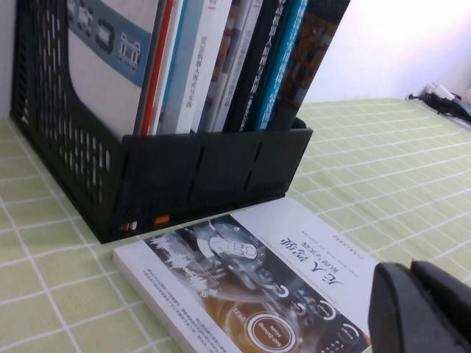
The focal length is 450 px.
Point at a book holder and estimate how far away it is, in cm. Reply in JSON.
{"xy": [190, 176], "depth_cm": 43.9}
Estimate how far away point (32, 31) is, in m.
0.484
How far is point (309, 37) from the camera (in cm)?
49.6
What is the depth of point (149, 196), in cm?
41.8
